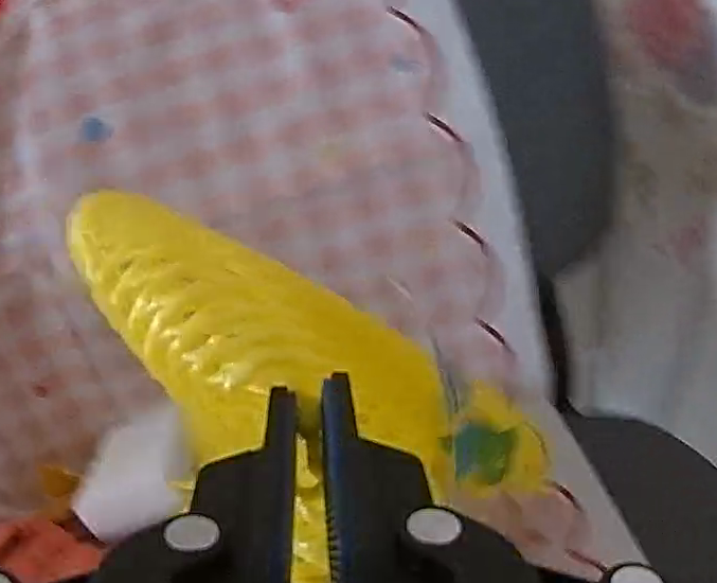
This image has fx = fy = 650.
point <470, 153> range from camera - 0.395 m.
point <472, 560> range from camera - 0.076 m.
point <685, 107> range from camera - 0.546 m.
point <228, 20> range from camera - 0.373 m.
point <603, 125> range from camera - 0.397 m.
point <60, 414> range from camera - 0.424 m.
